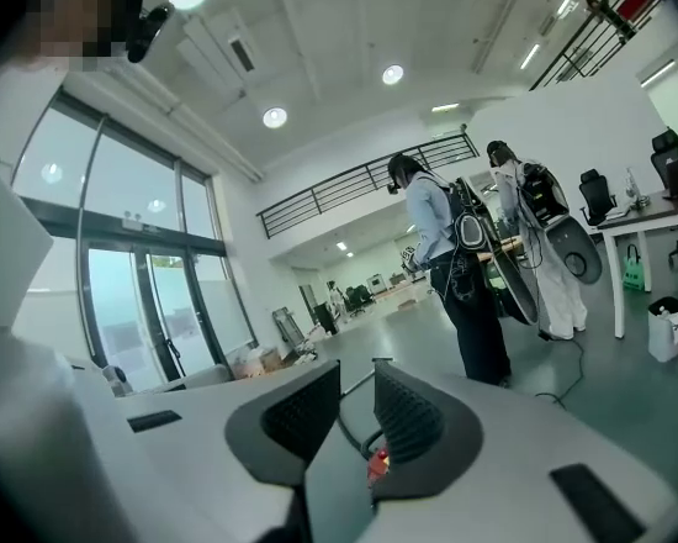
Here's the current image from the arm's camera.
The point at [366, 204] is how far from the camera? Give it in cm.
413.2 cm
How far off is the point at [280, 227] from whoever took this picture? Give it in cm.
455.2 cm
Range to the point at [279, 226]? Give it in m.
4.550 m
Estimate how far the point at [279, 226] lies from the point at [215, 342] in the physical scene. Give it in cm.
302.1 cm
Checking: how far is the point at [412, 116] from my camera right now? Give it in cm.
404.8 cm
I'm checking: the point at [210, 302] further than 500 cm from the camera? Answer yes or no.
no
